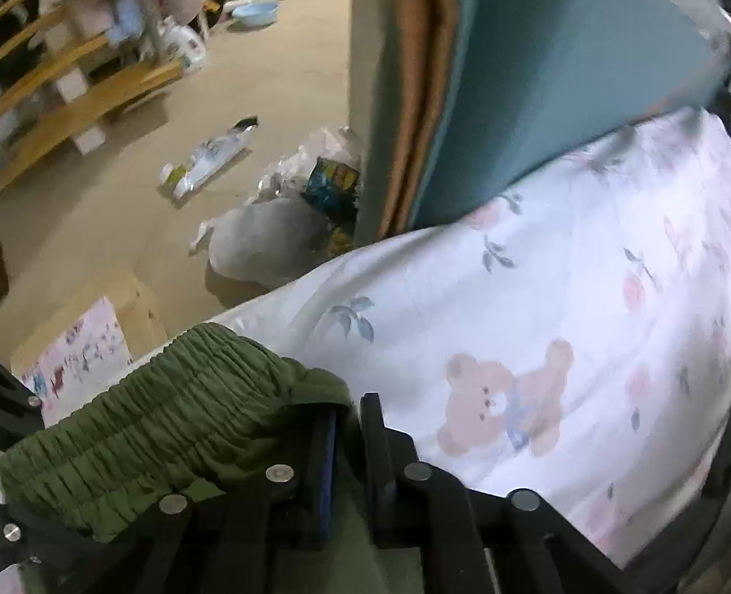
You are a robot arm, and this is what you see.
The real-world distance between pixel column 507, row 376 and pixel column 495, row 86 is approximately 0.104 m.
Between pixel column 264, row 230 and pixel column 507, row 376, the object deeper in the scene is pixel column 264, row 230.
With pixel column 495, row 86 set to zero depth, pixel column 520, row 248 sits at 0.044 m.
